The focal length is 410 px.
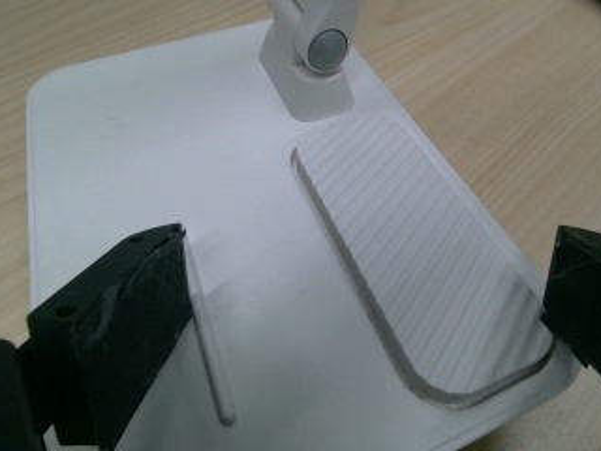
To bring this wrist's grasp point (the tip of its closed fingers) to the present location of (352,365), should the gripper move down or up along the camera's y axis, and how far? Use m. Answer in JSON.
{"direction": "down", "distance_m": 0.026}

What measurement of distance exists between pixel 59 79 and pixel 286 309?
12.6 cm

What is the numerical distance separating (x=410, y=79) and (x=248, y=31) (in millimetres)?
74

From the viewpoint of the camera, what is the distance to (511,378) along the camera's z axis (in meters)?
0.092

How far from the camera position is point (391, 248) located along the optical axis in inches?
4.39

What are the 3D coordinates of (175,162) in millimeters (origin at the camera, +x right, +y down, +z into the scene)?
(-39, -20, 131)

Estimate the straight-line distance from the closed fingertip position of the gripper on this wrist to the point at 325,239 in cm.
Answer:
1.2

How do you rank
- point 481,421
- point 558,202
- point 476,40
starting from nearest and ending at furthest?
point 481,421 < point 558,202 < point 476,40

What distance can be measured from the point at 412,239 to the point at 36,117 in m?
0.133

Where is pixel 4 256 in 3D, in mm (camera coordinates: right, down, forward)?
(-90, 9, 131)

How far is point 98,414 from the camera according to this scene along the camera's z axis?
6.4cm

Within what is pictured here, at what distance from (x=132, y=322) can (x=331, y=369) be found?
46mm

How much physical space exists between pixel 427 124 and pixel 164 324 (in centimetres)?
13.0

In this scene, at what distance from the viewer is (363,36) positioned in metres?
0.204

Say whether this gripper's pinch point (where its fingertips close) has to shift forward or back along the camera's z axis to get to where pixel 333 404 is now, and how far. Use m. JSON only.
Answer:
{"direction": "back", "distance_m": 0.021}

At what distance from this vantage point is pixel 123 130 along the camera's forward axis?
0.140m

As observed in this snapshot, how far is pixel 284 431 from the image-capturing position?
3.48 inches

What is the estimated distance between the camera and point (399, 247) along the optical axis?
11.2 cm

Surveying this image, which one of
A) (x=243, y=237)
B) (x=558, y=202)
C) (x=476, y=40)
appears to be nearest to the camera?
(x=243, y=237)

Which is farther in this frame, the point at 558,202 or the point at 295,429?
the point at 558,202

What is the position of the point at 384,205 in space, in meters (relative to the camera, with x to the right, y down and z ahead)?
(0.025, -0.006, 0.120)

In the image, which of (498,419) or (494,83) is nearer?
(498,419)

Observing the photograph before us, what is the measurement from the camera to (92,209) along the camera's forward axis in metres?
0.122

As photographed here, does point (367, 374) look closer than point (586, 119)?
Yes

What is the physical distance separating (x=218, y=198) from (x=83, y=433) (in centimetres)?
7.1

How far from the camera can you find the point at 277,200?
0.400ft

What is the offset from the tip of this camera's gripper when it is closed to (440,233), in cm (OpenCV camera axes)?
(2.2, -0.5, 0.2)
